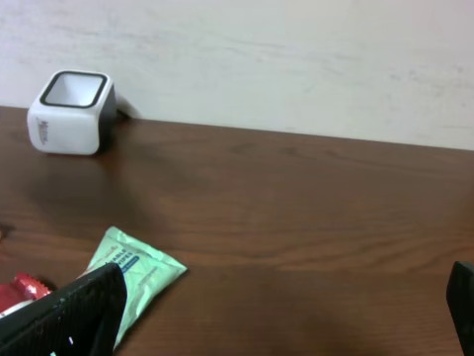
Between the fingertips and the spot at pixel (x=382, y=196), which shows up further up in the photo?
the spot at pixel (x=382, y=196)
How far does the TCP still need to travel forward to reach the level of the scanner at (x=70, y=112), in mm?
347
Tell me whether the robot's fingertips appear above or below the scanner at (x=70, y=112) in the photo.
below
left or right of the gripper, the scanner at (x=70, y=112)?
left
